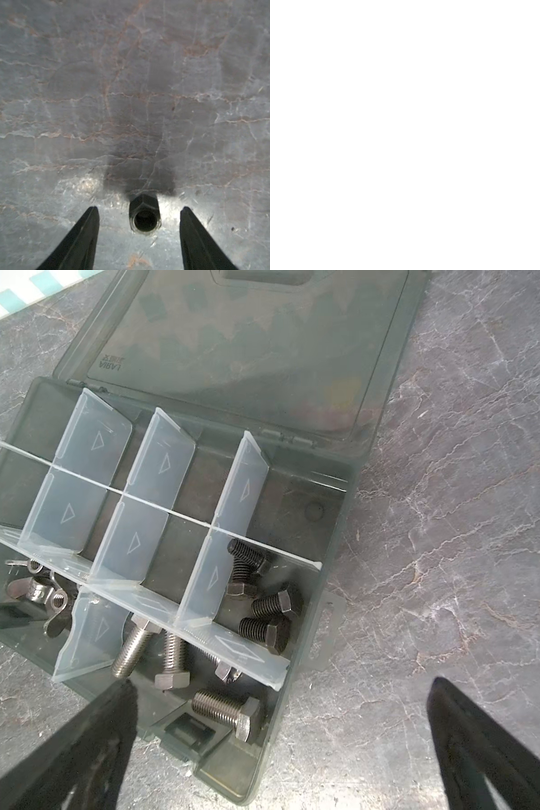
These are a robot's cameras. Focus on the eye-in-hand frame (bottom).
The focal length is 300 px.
Question: How far should I advance the hand so its fingertips are level with the organiser box at (292, 504)?
Answer: 16.0 cm

Question: Relative to the gripper, is the organiser box at (292, 504) on the left? True or false?
Answer: False

